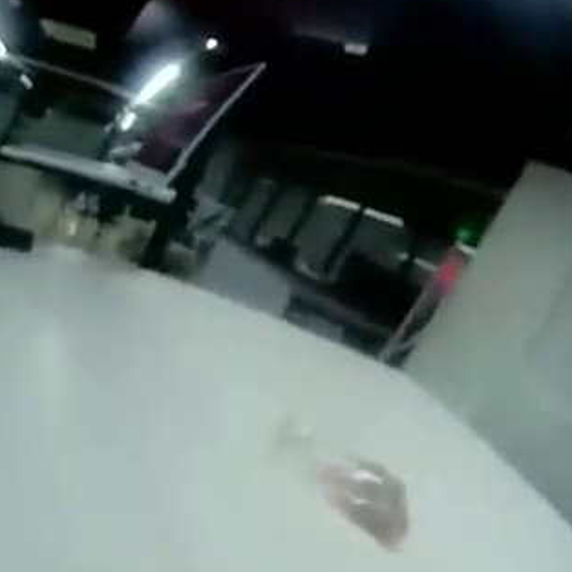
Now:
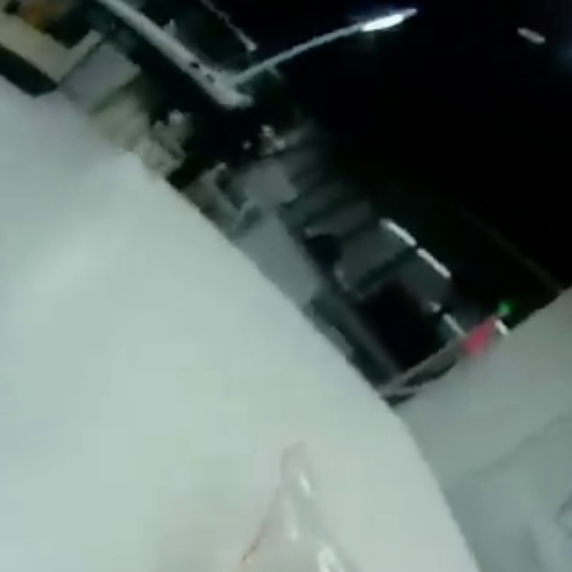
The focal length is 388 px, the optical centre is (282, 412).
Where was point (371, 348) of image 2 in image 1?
[358, 321]
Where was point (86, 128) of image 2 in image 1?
[73, 258]
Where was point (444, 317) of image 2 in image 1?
[415, 261]
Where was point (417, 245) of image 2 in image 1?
[361, 207]
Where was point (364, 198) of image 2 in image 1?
[294, 186]
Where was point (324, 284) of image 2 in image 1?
[294, 282]
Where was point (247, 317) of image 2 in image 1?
[250, 347]
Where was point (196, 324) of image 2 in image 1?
[225, 367]
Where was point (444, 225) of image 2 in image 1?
[377, 179]
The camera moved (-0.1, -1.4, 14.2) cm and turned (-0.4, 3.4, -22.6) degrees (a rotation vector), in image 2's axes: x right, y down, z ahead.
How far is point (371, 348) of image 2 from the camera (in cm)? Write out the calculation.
Same point in image 1: (358, 321)
Lens distortion: small
Without the rotation = (358, 321) rotated by (0.4, -3.4, 22.6) degrees = (364, 351)
Shift in x = 364 - 371 = -7 px, too small to triangulate
Depth ≈ 234.9 cm
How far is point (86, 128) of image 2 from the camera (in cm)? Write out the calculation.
Same point in image 1: (73, 258)
Lens distortion: too large to triangulate
Depth ≈ 29.3 cm
